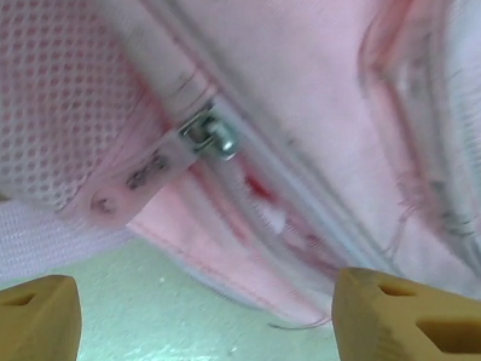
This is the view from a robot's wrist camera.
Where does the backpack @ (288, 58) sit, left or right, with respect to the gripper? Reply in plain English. From the hand's current position, the backpack @ (288, 58) is to the right.
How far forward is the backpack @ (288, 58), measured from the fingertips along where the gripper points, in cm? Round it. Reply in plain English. Depth-wise, along the approach, the backpack @ (288, 58) lies in front of the fingers by 5cm.
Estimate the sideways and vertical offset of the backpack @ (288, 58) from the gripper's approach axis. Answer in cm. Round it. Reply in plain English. The alignment correction needed for the backpack @ (288, 58) in the end effector's frame is 2cm right and 3cm up.
